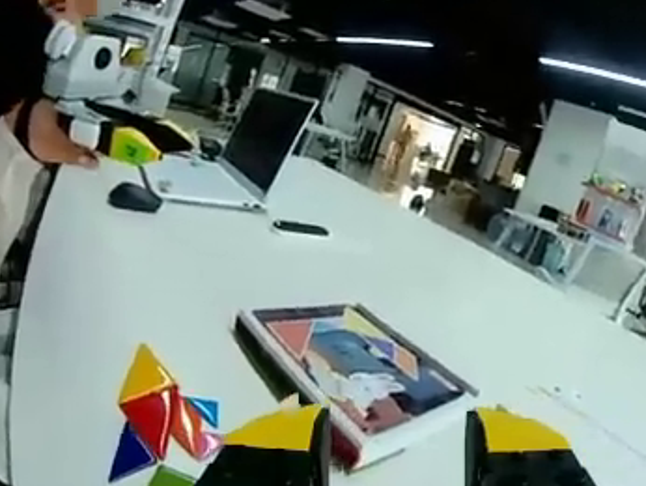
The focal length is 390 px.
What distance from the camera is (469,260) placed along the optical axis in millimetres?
964

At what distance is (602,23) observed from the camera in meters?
2.212

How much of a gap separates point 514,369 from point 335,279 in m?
0.302

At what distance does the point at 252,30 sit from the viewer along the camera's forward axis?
4.902 m

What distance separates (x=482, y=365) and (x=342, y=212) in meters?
0.653

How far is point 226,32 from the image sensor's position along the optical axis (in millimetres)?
4992

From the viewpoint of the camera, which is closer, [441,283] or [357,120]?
[441,283]

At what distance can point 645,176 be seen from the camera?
2842 millimetres

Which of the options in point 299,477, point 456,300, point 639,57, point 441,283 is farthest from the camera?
point 639,57

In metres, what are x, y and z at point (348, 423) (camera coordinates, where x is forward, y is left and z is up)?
(0.285, -0.015, -0.141)

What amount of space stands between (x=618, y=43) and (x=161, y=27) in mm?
3513

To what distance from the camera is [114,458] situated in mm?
213

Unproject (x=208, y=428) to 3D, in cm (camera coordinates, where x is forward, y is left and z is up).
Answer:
(27.2, 9.4, -14.2)

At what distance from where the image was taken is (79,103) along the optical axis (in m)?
0.315

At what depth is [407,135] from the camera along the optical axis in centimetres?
484.8

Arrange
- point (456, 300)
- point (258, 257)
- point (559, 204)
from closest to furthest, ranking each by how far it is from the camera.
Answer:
1. point (258, 257)
2. point (456, 300)
3. point (559, 204)

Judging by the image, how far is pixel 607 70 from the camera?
2860 millimetres

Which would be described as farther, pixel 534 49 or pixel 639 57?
pixel 534 49

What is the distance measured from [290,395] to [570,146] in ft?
16.311

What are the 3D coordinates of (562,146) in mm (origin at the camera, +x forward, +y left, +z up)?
(4098, -2921, 1194)

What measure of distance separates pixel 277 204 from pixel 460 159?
433.5cm

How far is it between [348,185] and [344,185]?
2.7 cm

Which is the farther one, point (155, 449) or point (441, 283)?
point (441, 283)
